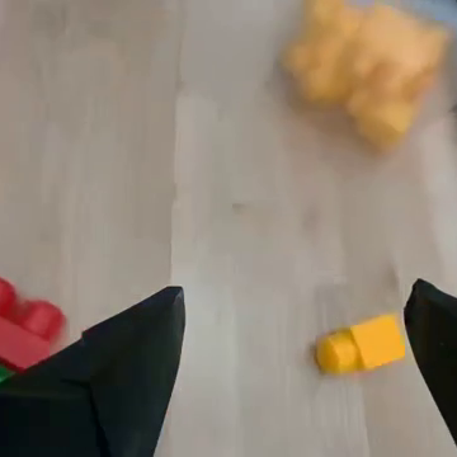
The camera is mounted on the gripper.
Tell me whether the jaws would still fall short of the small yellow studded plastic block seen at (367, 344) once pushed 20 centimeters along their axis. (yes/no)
No.
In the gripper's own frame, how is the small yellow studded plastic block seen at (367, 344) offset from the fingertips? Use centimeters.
Right 6.6 centimeters, then down 11.6 centimeters, then forward 13.9 centimeters.
